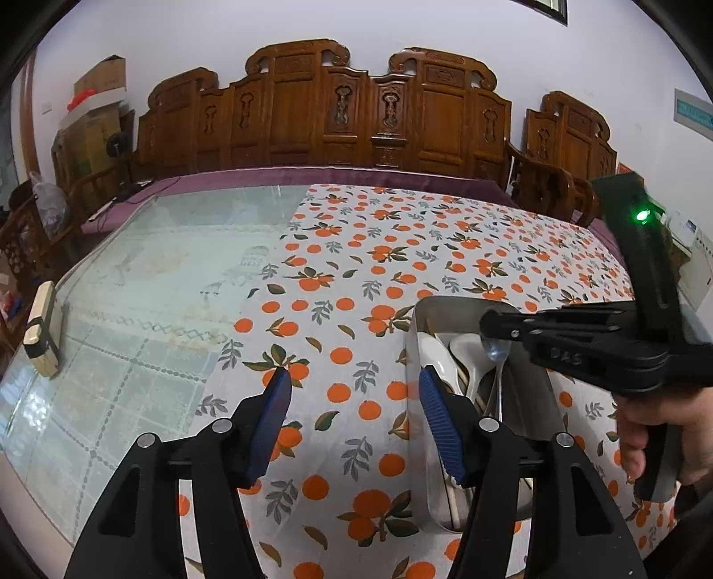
sensor-to-metal spoon at (497, 356) distance: 20cm
sensor-to-orange-print table at (379, 250) distance: 42cm
the spot at pixel (136, 177) distance from viewpoint: 119cm
depth to the spot at pixel (138, 216): 55cm
range to the spot at pixel (525, 254): 44cm
depth reading for the spot at pixel (156, 272): 37cm
